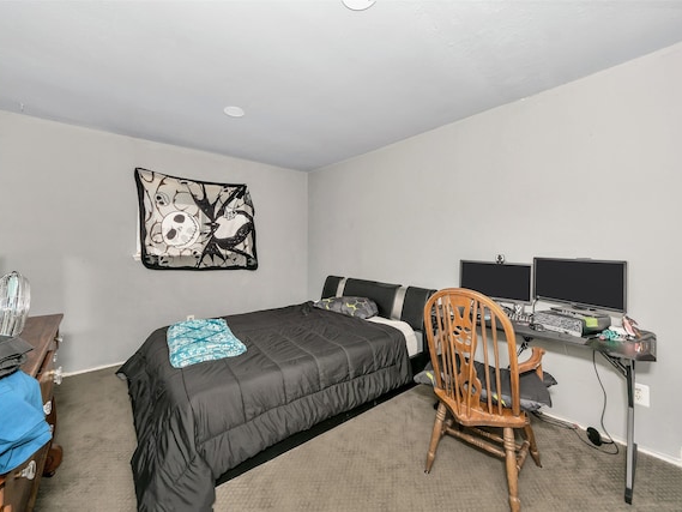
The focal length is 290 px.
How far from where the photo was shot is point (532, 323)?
1958 mm

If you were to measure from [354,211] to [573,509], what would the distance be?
308 cm

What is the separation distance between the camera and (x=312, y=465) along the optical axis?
1.70 metres

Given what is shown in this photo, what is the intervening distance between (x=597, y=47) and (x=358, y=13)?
1427mm

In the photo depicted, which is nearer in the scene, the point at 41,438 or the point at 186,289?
the point at 41,438

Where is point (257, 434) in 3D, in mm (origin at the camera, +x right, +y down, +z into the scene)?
(-480, 1011, 1649)

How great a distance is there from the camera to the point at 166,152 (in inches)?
127

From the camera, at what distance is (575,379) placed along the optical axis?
7.05ft

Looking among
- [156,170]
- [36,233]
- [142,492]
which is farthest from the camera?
[156,170]

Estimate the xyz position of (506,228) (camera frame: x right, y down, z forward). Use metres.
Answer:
(1.34, -0.22, 2.47)

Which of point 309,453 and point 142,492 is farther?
point 309,453

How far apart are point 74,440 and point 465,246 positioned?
3.25 metres

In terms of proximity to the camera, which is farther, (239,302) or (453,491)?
(239,302)

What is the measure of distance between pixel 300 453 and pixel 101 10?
2.61 meters

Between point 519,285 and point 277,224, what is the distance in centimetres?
304

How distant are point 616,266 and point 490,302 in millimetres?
1110

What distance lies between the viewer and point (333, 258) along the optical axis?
4085 mm

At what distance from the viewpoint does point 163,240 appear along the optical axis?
316 centimetres

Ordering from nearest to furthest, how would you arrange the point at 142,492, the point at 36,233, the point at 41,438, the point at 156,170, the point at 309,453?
the point at 41,438 → the point at 142,492 → the point at 309,453 → the point at 36,233 → the point at 156,170

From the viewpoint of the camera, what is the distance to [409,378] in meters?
2.50

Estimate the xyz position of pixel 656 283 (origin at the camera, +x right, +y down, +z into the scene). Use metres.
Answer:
(1.87, 0.16, 1.85)

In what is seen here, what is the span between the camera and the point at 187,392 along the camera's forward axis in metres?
1.54

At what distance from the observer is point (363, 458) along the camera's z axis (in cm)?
177
